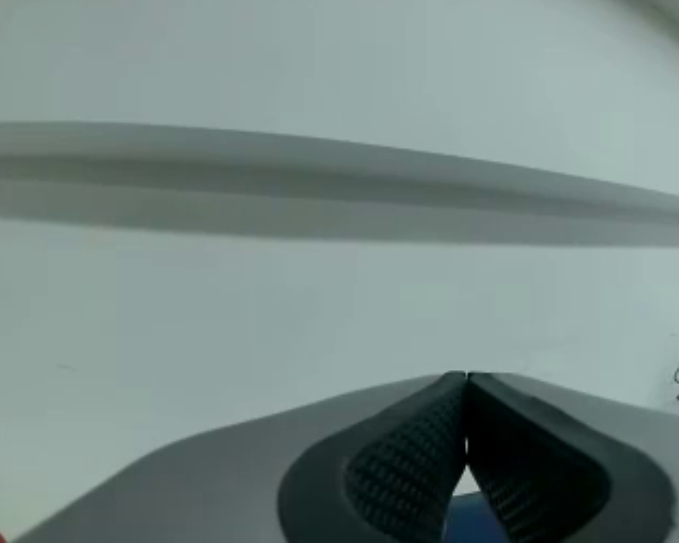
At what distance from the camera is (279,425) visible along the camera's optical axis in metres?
0.085

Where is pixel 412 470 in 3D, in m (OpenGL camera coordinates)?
(0.017, -0.057, -0.087)

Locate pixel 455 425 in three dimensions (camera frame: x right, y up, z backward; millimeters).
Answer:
(35, -52, -100)

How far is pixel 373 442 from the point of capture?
7.5 cm

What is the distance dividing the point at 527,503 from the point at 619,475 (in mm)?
42

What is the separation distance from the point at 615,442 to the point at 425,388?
0.056 metres

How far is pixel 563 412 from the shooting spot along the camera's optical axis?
0.228 ft

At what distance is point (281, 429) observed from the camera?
0.272 feet

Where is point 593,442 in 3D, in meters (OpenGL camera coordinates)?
(0.051, -0.041, -0.054)

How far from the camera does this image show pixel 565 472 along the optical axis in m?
0.059

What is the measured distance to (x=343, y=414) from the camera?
88 millimetres

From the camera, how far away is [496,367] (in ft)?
2.339

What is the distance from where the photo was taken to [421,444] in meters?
0.088

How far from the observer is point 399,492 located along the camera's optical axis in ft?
0.279
